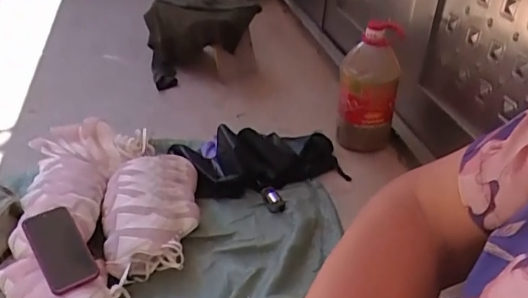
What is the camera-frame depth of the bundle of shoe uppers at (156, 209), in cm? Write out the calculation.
Edges: (145, 156), (144, 280)
Real span across the view ≈ 27.6 cm
Span in pixels = √((145 - 144)² + (280 - 156)²) = 124 px
Focal length ≈ 490 px
Depth = focal length × real span / span in pixels = 490 × 27.6 / 124 = 109.1 cm
